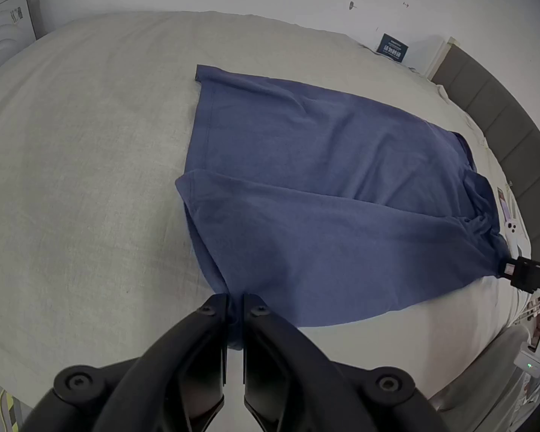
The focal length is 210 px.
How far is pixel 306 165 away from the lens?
23.2cm

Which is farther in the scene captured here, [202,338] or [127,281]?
[127,281]

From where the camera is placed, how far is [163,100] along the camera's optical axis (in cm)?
22.9

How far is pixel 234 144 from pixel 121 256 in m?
0.159

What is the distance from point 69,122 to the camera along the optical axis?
0.176 metres

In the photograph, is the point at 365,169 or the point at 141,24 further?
the point at 141,24

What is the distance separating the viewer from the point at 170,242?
161 mm

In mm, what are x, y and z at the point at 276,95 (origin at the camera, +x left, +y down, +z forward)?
(-14, -168, 271)

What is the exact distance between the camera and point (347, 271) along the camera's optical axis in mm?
185

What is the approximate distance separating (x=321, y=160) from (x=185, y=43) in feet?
1.261

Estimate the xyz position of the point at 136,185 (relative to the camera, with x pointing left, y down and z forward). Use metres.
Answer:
(0.125, -0.028, 0.172)

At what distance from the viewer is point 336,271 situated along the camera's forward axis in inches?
7.17

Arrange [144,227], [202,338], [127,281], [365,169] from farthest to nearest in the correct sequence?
[365,169] → [144,227] → [127,281] → [202,338]

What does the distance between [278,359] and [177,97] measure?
299 millimetres

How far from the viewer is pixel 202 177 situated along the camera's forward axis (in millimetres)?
177

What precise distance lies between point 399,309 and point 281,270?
0.143 metres

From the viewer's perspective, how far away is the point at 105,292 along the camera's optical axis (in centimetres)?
12.7

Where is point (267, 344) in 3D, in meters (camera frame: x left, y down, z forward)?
(-0.001, 0.048, 0.071)

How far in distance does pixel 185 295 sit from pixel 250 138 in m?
0.176

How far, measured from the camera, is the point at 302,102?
280mm

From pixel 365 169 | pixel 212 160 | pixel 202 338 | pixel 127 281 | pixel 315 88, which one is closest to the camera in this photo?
pixel 202 338

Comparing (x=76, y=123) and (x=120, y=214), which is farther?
(x=76, y=123)

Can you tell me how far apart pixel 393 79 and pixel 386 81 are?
90 millimetres
